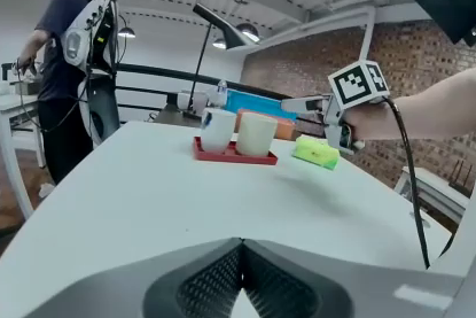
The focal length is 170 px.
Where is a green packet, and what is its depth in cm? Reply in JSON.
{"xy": [317, 152], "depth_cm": 49.3}
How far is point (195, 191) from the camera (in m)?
0.259
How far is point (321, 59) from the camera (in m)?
2.686
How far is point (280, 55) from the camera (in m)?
3.901
